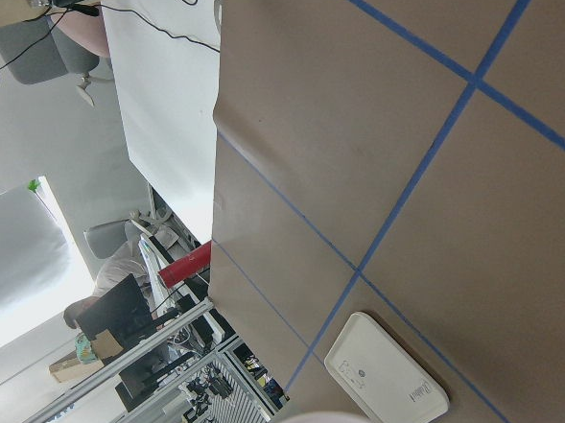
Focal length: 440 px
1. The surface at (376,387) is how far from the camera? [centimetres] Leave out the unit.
89.9
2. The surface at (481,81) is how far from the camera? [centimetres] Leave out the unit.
42.9
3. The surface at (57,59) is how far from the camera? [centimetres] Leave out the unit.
227.1
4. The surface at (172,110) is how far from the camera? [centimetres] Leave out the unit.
127.3
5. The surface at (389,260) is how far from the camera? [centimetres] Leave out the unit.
67.2
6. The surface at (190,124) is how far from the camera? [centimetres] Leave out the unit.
122.6
